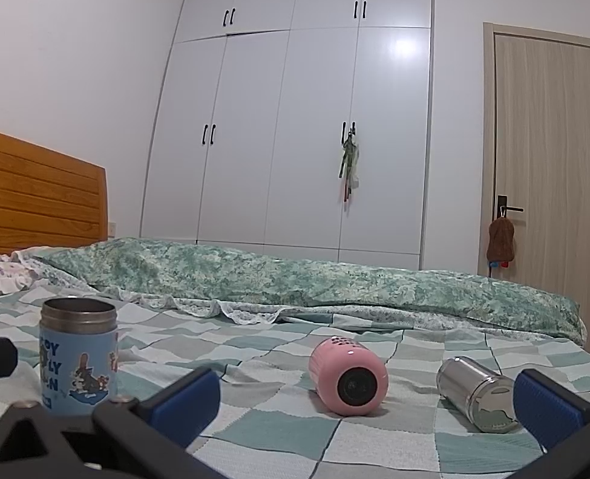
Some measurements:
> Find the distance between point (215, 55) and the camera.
~109.7 inches.
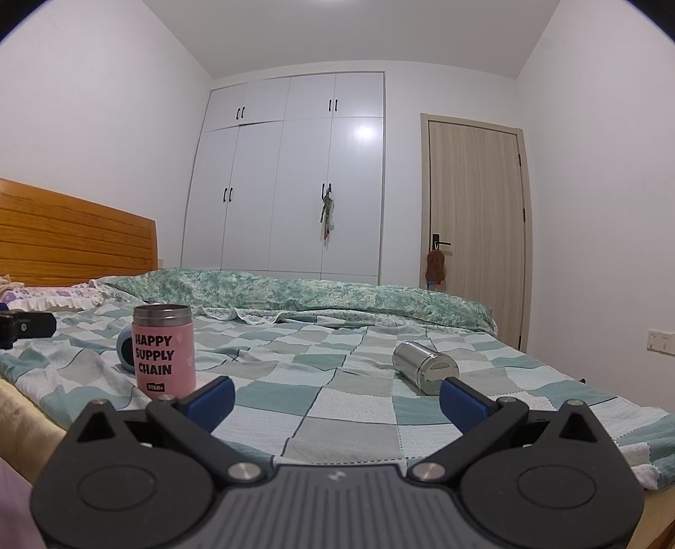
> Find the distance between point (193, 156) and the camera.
~99.5 inches.
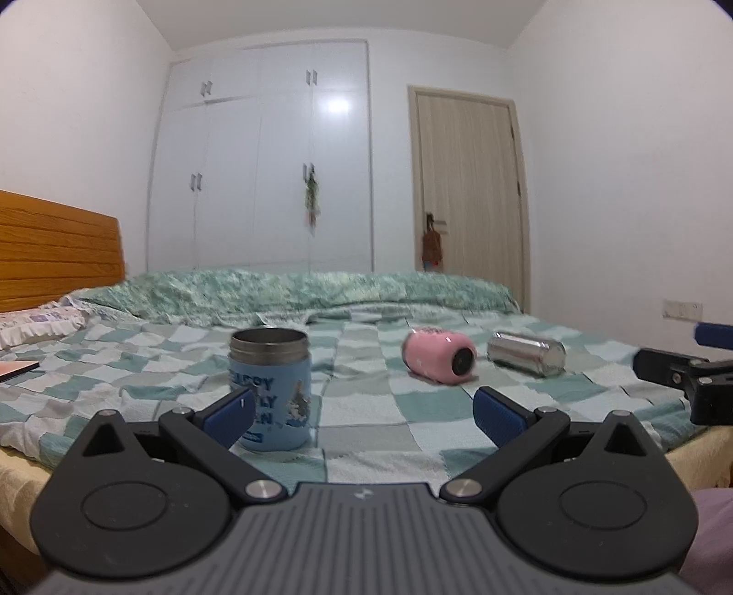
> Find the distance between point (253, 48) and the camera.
~85.9 inches.
